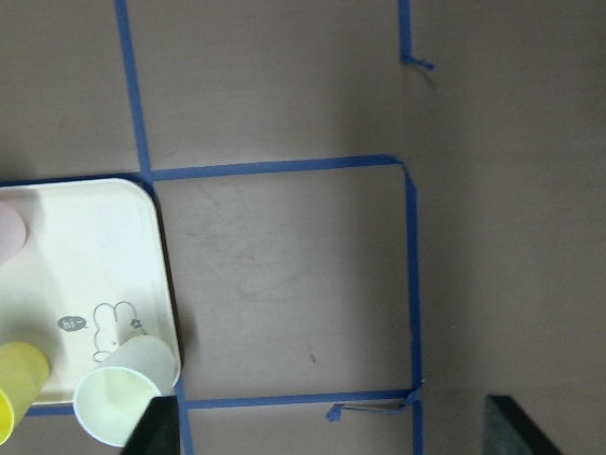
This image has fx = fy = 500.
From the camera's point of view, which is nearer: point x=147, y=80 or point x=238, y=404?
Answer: point x=147, y=80
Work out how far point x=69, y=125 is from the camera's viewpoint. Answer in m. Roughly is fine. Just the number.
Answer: 0.45
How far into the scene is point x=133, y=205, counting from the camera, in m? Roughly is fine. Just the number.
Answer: 0.46
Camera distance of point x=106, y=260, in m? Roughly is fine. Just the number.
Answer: 0.48
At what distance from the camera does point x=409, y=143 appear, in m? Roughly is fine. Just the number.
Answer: 0.45
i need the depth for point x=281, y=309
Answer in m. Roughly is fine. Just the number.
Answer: 0.49
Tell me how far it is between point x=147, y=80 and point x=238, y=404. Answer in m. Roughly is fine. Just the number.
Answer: 0.33
